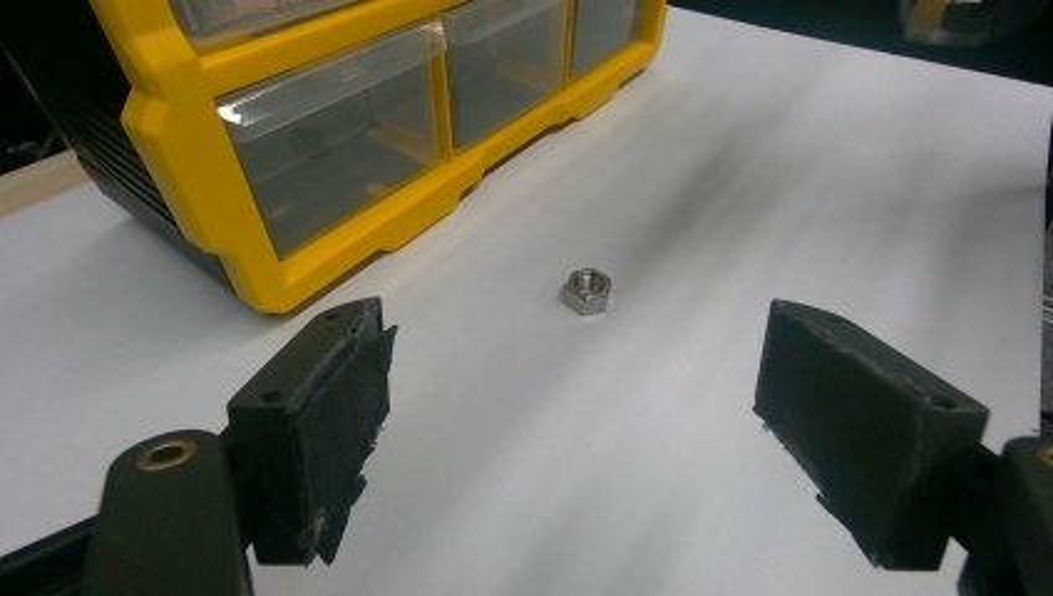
Prompt: Which way must the yellow parts organizer at <324, 112> move to be centred horizontally in the photo, right or left?
Response: Right.

Prompt: Horizontally in the photo, is the path from the yellow parts organizer at <324, 112> to the nut at <587, 291> to the right or to the left?
Response: Right.

Prompt: The direction from the nut at <587, 291> to the yellow parts organizer at <324, 112> in the image: down or up?
Response: Up.

Prompt: Does the nut at <587, 291> measure over 5.4 centimetres across? Answer yes or no.
Response: No.

